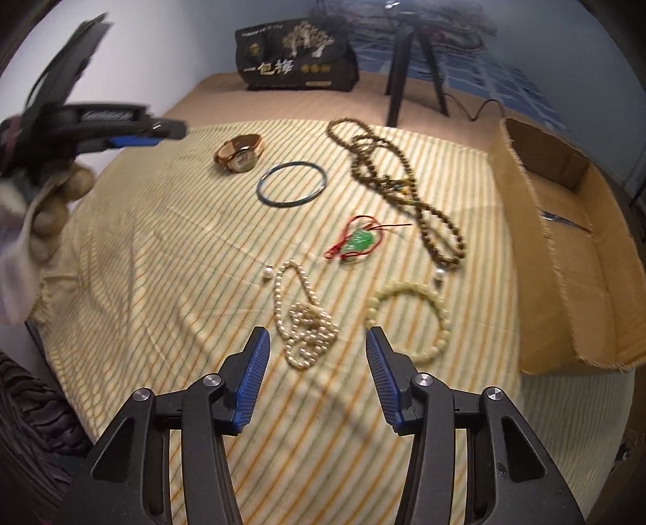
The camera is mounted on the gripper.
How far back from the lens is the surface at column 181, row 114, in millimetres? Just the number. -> 412
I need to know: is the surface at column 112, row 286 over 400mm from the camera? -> no
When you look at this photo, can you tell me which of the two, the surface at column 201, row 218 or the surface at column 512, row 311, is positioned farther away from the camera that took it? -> surface at column 201, row 218
